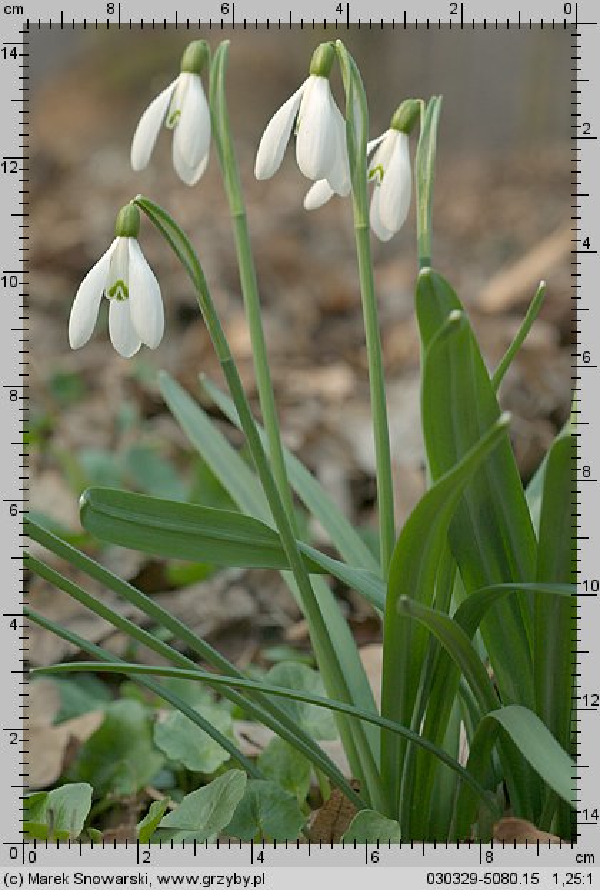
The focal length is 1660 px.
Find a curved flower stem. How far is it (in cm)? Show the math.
Pixel: (276, 505)
Endpoints: (139, 196), (383, 805)
Apparent span = sqrt((383 - 139)^2 + (805 - 196)^2) = 656 px
Physical span: about 11.9 cm
Distance from the camera = focal length * physical span / apparent span = 1660 * 11.9 / 656 = 30.1 cm
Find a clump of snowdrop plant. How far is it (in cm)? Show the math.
Pixel: (422, 573)
Endpoints: (199, 42), (462, 836)
Apparent span = sqrt((462 - 199)^2 + (836 - 42)^2) = 836 px
Physical span: about 15.3 cm
Distance from the camera = focal length * physical span / apparent span = 1660 * 15.3 / 836 = 30.4 cm
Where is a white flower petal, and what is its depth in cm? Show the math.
Pixel: (89, 300)
Endpoints: (72, 347), (115, 239)
Apparent span = sqrt((115 - 72)^2 + (347 - 239)^2) = 116 px
Physical span: about 2.0 cm
Distance from the camera = focal length * physical span / apparent span = 1660 * 2.0 / 116 = 28.6 cm
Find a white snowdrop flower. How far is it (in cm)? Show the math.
Pixel: (309, 130)
Endpoints: (305, 175), (323, 43)
Apparent span = sqrt((323 - 305)^2 + (175 - 43)^2) = 133 px
Physical span: about 2.3 cm
Distance from the camera = focal length * physical span / apparent span = 1660 * 2.3 / 133 = 28.7 cm
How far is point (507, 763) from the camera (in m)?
0.314
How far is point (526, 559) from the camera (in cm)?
30.3
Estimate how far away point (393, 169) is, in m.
0.310
